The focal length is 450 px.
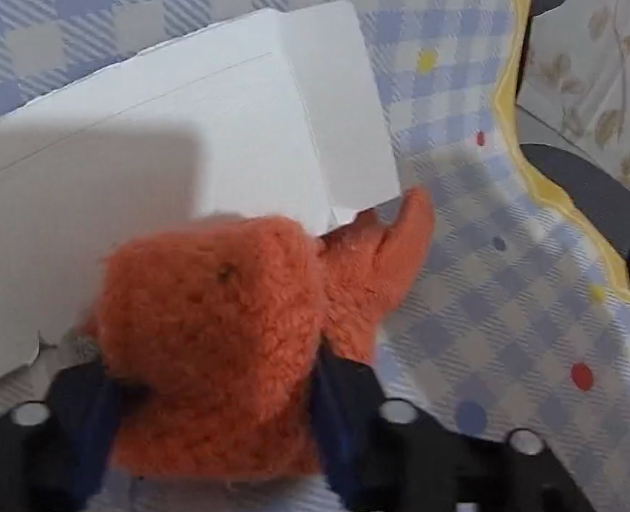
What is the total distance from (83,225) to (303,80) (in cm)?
7.5

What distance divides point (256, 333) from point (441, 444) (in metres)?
0.043

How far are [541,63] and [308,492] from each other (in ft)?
1.441

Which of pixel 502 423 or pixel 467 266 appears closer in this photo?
pixel 502 423

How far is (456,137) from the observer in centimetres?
24.2

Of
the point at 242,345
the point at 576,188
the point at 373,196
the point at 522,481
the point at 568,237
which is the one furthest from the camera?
the point at 576,188

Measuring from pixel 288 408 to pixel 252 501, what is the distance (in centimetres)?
4.0

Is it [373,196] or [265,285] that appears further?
[373,196]

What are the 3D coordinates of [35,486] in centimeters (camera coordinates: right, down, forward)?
(-4.3, 4.0, 5.6)

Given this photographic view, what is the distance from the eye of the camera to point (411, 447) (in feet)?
0.245

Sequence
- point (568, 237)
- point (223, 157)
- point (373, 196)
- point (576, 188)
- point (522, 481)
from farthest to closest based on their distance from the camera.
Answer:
point (576, 188)
point (568, 237)
point (373, 196)
point (223, 157)
point (522, 481)

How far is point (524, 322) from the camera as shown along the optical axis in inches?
7.53

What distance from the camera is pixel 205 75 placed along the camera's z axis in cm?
11.1

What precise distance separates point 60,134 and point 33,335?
0.068 m

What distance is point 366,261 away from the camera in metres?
0.154

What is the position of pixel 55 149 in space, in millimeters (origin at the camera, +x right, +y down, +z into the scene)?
(-70, -29, 105)

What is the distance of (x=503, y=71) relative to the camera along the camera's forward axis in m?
0.241

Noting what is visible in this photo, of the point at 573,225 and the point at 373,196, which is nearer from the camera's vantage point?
the point at 373,196

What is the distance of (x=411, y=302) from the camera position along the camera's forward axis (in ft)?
0.598

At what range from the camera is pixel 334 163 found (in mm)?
136

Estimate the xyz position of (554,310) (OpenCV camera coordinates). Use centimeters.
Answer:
(12.2, 2.8, 20.1)

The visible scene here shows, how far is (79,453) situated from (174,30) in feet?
0.371

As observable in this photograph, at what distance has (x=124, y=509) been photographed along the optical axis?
0.102 metres
